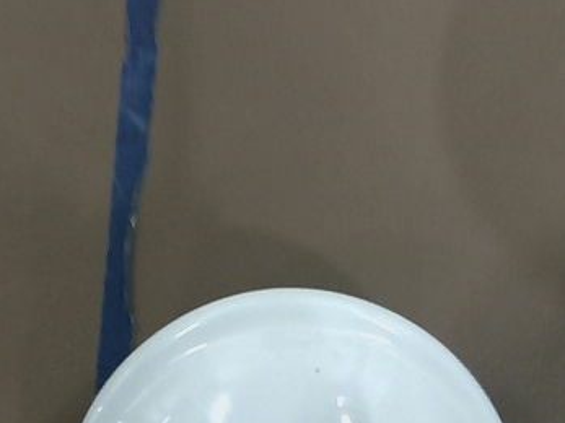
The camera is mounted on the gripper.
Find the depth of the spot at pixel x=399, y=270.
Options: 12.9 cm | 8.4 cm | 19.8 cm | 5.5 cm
19.8 cm
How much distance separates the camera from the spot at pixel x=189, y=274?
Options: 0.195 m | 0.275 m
0.195 m
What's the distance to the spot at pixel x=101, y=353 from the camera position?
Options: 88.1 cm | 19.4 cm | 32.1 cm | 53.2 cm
19.4 cm
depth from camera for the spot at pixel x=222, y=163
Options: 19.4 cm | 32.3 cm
19.4 cm
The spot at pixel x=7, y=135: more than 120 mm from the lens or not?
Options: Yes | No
Yes
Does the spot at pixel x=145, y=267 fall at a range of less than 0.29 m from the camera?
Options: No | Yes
Yes
